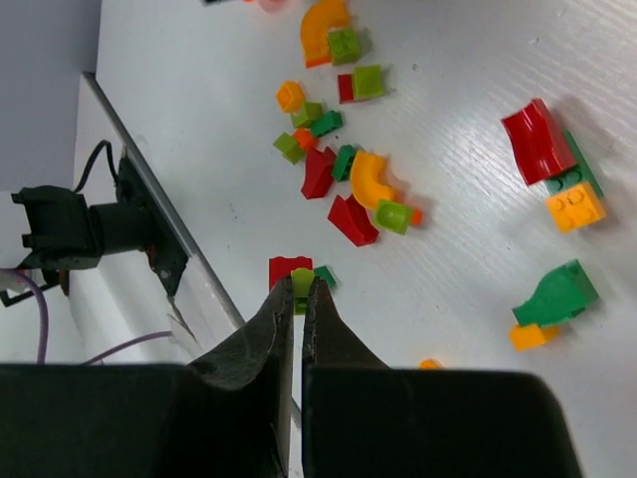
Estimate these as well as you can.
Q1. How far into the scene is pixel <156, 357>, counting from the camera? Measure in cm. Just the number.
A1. 63.1

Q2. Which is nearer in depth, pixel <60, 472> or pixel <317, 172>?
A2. pixel <60, 472>

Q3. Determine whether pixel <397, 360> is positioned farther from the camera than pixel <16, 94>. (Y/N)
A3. N.

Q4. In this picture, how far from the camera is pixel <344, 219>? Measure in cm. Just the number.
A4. 27.2

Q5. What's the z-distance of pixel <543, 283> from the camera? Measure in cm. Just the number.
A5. 18.8

